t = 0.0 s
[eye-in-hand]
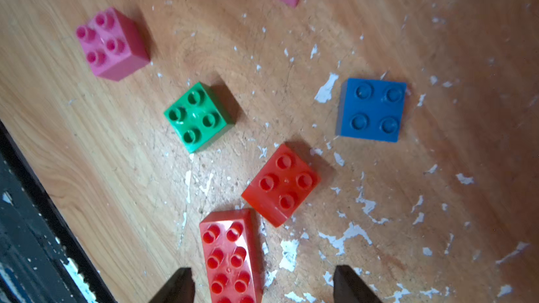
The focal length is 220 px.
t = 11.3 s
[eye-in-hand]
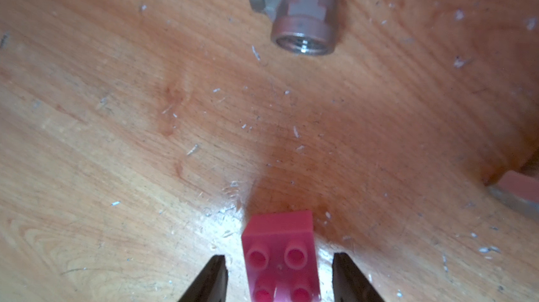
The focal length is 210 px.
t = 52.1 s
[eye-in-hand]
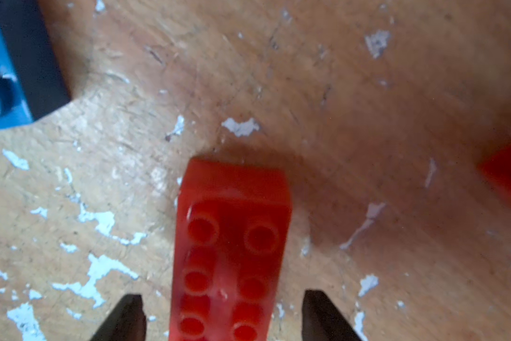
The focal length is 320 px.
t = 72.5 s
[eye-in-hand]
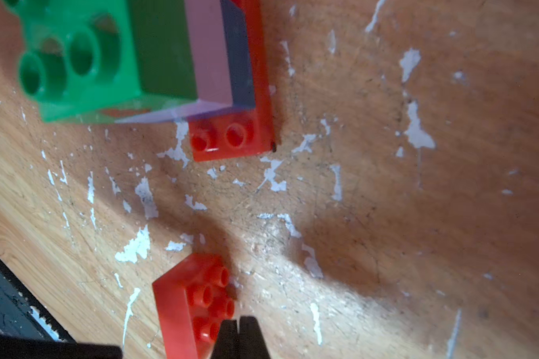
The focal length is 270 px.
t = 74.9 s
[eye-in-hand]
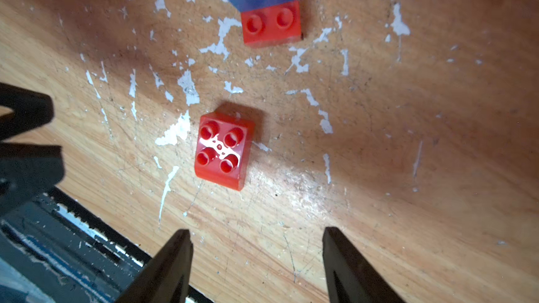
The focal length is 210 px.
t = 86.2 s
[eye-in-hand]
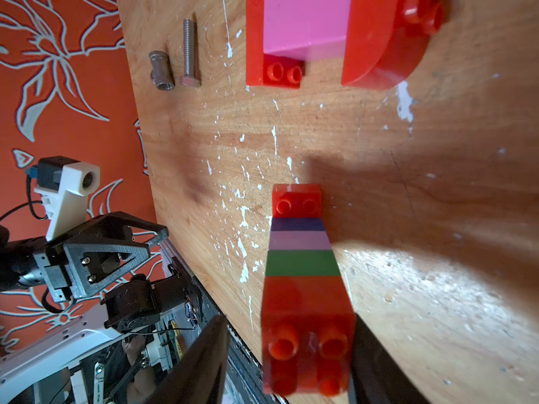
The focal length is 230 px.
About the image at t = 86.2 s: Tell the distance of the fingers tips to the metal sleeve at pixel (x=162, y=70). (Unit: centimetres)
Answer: 38.5
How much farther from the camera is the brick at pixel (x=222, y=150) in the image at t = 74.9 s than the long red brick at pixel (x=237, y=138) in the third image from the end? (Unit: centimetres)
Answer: 2.7
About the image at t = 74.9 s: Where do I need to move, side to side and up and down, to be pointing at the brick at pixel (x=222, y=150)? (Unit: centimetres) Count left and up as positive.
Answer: [2.2, 1.4]
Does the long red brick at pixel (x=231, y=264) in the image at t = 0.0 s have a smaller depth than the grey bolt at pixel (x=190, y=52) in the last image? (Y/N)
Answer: Y
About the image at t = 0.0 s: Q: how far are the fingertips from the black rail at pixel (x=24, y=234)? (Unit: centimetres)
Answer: 23.7
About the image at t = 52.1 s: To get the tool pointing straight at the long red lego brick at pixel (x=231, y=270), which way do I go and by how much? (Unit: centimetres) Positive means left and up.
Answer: [-0.2, 1.6]
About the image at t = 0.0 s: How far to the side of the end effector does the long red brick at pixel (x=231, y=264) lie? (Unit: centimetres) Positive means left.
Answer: 2.2
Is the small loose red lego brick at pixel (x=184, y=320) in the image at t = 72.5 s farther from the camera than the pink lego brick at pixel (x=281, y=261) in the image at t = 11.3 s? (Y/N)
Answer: Y
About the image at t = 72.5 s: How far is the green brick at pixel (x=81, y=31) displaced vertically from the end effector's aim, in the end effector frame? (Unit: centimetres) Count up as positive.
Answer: 8.9
